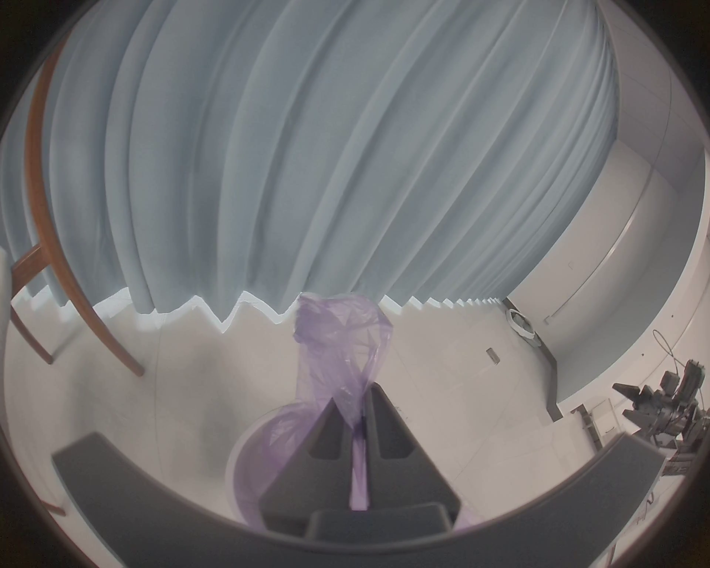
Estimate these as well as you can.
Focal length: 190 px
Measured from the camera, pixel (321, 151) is thirty-three centimetres away.
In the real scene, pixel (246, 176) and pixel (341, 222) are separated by twenty-nine centimetres, point to point.
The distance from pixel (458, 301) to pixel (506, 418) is eighty-nine centimetres.
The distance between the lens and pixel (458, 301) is one hundred thirty-seven centimetres.
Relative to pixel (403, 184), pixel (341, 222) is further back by nine centimetres.
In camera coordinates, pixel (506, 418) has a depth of sixty-nine centimetres.
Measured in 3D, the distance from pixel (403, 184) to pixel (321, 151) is twenty-two centimetres.
